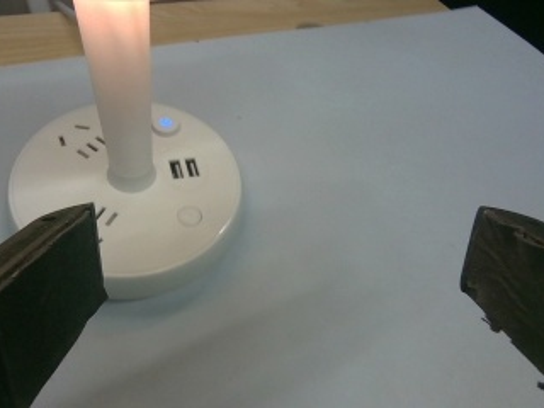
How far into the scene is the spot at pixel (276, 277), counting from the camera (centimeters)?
20.7 cm
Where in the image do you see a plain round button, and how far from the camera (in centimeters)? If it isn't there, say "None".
(189, 215), 18.2 cm
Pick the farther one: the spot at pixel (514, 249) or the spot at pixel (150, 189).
the spot at pixel (150, 189)
